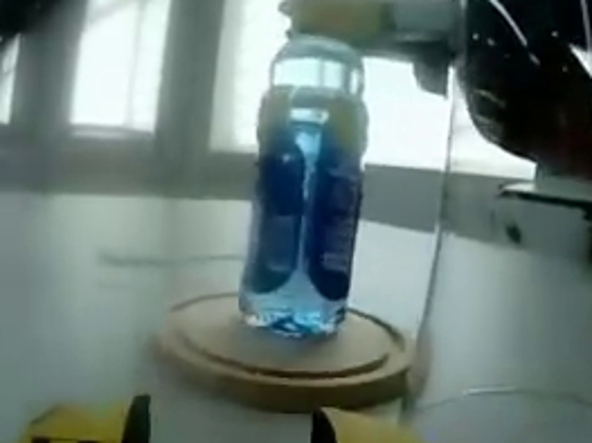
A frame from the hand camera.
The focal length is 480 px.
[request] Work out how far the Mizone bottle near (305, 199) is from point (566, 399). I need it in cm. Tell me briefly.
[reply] Looks like 21.7 centimetres.
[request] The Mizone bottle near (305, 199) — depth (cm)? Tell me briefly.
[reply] Around 27.3 centimetres.
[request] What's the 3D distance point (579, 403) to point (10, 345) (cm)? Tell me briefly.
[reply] Straight line: 37.3 centimetres.
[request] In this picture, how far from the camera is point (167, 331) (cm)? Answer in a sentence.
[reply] I'd estimate 28.7 centimetres.
